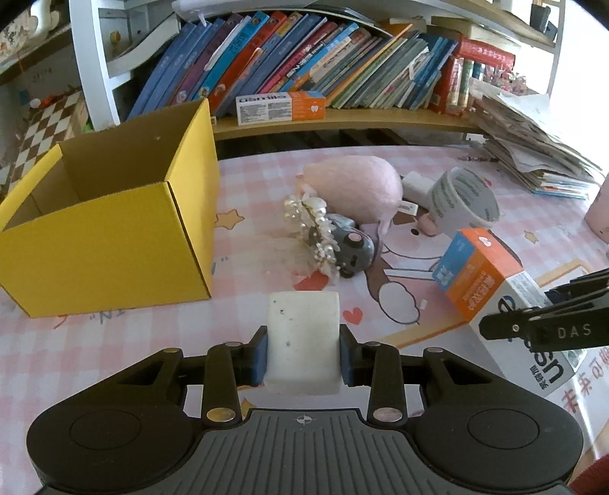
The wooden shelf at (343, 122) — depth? 44.0 centimetres.
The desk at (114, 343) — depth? 20.2 centimetres.
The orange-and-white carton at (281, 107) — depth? 40.6 centimetres.
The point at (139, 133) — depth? 27.9 centimetres.
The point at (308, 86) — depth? 44.7 centimetres.
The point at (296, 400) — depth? 17.8 centimetres.
